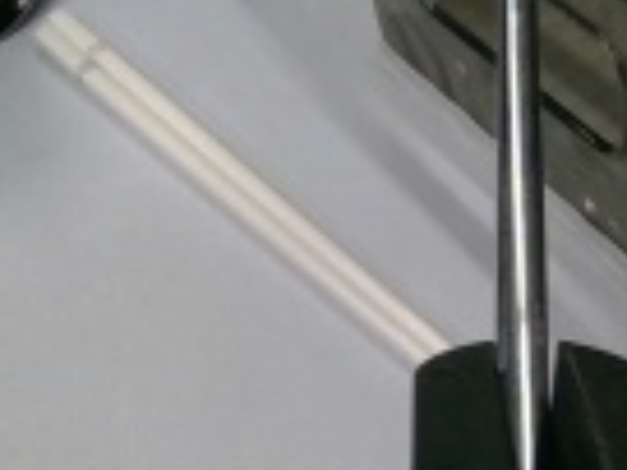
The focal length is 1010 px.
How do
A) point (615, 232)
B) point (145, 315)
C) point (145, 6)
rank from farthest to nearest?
point (145, 6) → point (145, 315) → point (615, 232)

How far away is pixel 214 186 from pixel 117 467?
0.087m

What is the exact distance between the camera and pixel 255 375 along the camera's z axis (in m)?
0.243

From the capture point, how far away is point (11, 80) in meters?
0.344

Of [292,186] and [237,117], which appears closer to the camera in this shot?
[292,186]

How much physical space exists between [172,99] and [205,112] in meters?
0.014

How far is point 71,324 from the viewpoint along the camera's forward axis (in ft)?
0.882

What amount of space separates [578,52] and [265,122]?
0.375 ft

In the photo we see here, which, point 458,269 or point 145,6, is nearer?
point 458,269

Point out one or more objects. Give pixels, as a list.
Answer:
- metal rod (514, 76)

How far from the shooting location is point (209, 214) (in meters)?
0.282

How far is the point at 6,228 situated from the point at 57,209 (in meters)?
0.015

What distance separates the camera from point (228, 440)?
0.233m

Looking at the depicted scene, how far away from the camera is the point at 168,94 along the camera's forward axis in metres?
0.320

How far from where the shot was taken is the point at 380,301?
0.248m

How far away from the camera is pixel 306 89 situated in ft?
1.006

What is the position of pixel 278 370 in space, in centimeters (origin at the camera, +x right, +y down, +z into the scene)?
(-0.8, 3.3, 24.3)

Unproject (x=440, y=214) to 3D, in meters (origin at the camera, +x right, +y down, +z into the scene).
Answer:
(0.033, -0.005, 0.262)
